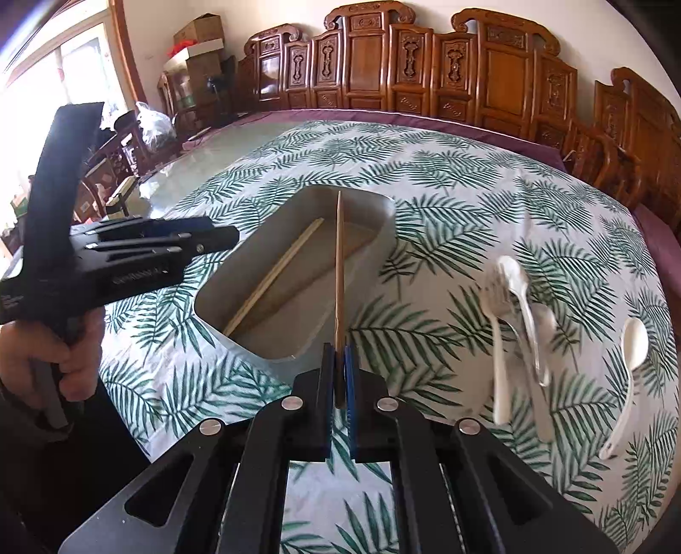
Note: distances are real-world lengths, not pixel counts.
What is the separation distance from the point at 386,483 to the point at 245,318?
0.657ft

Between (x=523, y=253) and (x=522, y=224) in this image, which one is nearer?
(x=523, y=253)

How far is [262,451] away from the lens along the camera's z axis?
0.185 ft

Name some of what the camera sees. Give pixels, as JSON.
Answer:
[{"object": "brown chopstick", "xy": [339, 263]}]

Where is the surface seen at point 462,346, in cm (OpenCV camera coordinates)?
(11.0, 5.2, 21.0)

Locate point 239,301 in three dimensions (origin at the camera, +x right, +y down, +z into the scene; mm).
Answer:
(-103, 14, 259)

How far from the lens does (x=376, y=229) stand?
0.31 meters

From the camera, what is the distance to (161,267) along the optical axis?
0.352ft

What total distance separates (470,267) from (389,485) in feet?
0.75

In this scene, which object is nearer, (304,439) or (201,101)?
(304,439)

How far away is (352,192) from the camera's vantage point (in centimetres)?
29.2

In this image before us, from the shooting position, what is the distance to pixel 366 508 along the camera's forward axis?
0.450 ft

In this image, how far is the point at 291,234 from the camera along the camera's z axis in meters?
0.31

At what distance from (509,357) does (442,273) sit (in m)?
0.11

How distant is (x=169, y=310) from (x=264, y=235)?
157mm

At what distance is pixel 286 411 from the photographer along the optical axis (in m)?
0.07

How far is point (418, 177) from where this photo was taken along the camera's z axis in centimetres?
39.6

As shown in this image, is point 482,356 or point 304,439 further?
point 482,356
